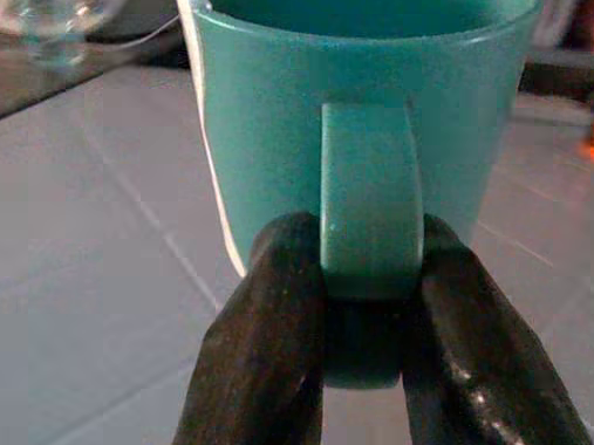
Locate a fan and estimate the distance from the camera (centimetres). I can't spot any fan.
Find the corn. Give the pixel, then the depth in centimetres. This photo doesn't show any corn.
Where in the image do you see the teal mug, and how far from the camera (in centimetres)? (363, 90), 8.2 cm
